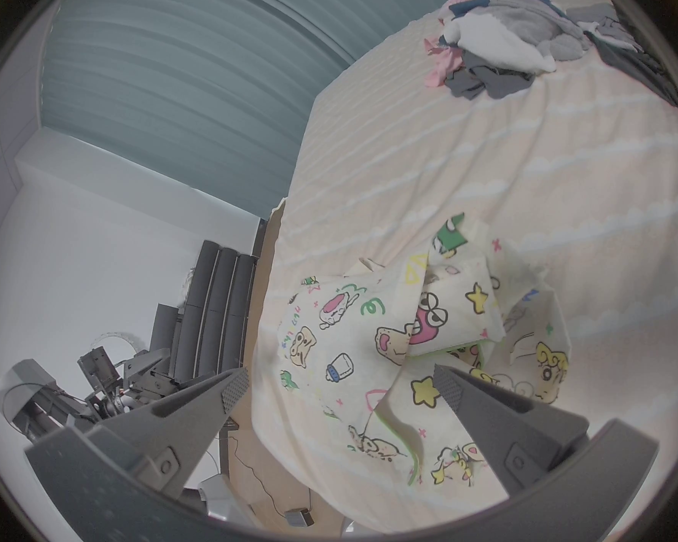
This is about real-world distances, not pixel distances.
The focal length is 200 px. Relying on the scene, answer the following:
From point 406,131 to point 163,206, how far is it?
1946mm

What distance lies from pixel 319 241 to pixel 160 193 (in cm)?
188.4

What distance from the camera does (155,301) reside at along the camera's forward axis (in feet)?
4.042

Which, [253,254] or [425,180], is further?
[253,254]

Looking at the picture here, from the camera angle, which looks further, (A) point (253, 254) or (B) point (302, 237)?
(A) point (253, 254)

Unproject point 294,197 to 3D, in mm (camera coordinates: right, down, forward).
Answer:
(-134, -221, 563)

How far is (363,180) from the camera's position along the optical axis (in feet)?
1.100

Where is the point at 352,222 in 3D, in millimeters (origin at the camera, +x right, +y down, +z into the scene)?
(22, -81, 322)

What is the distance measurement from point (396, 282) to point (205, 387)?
5.03 inches

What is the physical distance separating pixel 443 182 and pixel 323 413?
335 millimetres

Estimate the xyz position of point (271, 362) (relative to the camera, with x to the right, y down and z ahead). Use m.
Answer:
(-0.136, 0.184, 0.363)

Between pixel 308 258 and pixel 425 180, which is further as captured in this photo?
pixel 308 258

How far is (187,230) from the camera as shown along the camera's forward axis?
1.442 meters

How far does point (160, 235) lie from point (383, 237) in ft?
6.372

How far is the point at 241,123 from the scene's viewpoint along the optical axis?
44.26 inches

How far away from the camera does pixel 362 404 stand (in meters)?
0.139

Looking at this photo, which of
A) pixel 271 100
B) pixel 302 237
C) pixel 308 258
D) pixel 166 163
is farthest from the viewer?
pixel 166 163

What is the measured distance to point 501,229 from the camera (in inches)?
6.00

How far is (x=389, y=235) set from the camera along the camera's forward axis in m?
0.256

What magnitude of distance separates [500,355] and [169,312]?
1818mm

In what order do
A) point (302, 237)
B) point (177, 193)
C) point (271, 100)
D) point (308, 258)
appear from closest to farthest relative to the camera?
point (308, 258)
point (302, 237)
point (271, 100)
point (177, 193)

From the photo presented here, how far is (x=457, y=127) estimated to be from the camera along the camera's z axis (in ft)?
0.707

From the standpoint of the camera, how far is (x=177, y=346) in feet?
3.843
